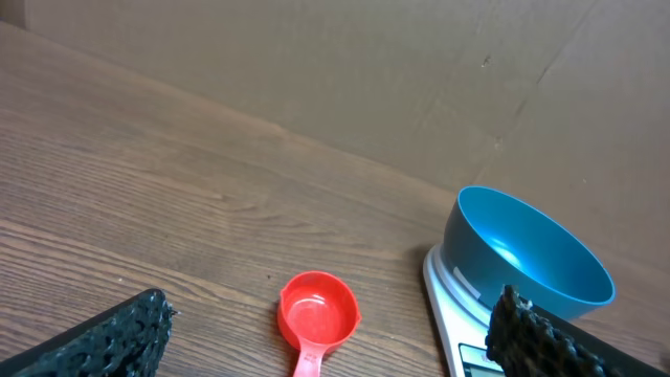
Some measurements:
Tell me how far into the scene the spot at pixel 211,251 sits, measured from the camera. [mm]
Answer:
I'd say 313 mm.
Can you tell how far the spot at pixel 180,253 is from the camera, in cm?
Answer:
29.8 cm from the camera.
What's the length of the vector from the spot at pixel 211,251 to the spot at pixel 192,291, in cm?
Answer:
I get 4.8 cm.
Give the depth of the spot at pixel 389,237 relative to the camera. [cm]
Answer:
I'd say 44.2 cm.
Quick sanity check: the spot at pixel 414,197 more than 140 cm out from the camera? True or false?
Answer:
false
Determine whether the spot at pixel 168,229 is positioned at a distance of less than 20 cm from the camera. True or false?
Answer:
false
